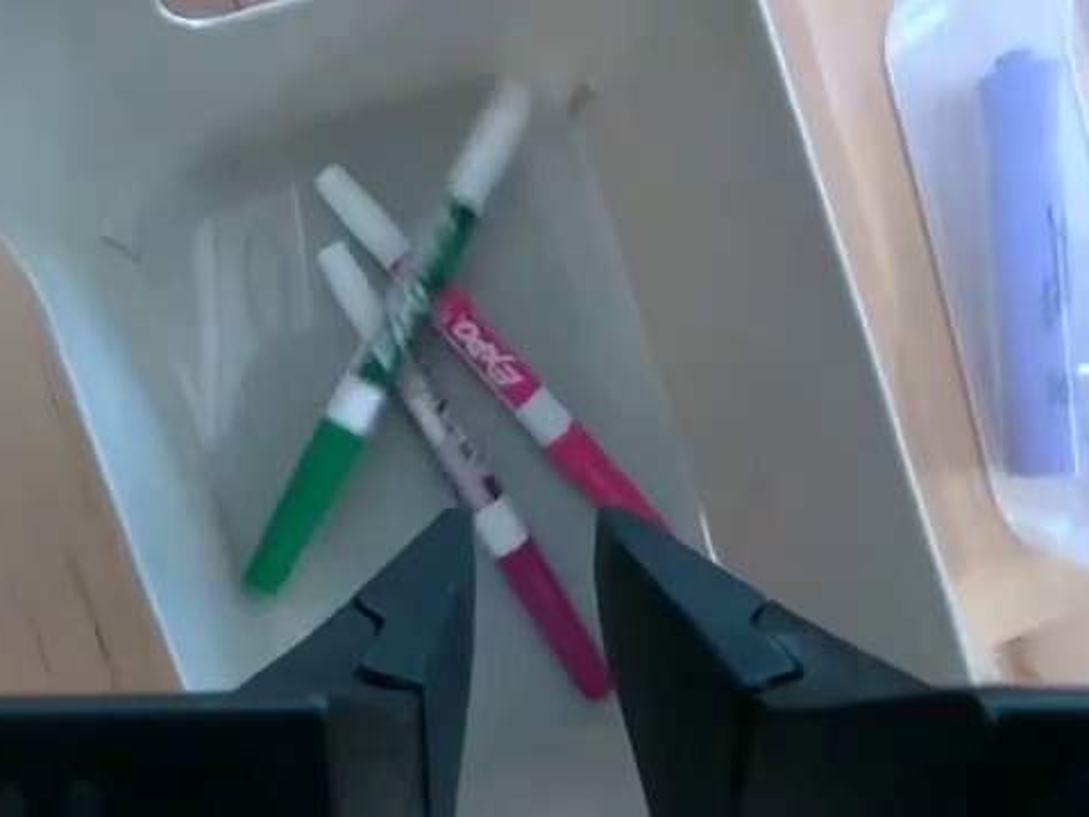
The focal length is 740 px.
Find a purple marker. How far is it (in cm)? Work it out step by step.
Position in the image: (1019, 89)
Edges: (1020, 50), (1037, 474)
Span in the image = √((1037 - 1020)² + (474 - 50)²) = 424 px
True span ≈ 11.9 cm
Distance = focal length × true span / span in the image = 740 × 11.9 / 424 = 20.8 cm
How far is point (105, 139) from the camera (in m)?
0.151
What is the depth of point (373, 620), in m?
0.070
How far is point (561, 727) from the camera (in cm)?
19.5
